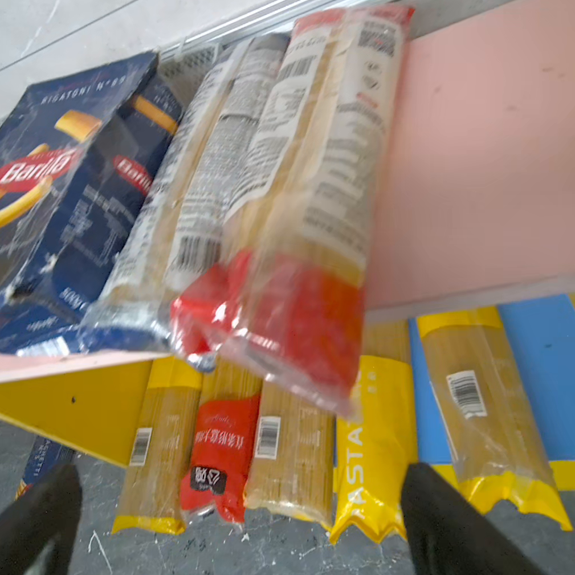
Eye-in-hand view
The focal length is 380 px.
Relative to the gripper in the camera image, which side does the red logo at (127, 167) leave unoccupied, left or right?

right

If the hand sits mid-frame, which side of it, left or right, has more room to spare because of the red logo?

right

